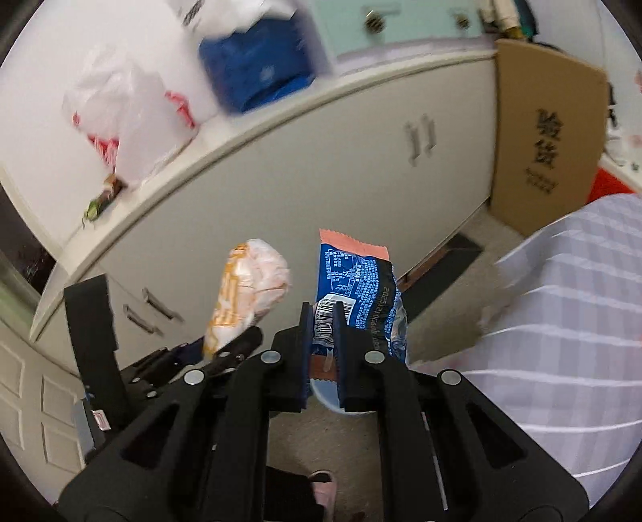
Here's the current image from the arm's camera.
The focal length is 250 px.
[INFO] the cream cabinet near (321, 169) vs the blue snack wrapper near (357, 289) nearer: the blue snack wrapper
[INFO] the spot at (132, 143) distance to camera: 15.4 inches
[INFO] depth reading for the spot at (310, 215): 22.5 inches
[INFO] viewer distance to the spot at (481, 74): 21.8 inches
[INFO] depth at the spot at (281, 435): 26.1 inches
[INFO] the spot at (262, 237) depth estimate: 21.2 inches
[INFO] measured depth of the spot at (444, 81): 20.3 inches
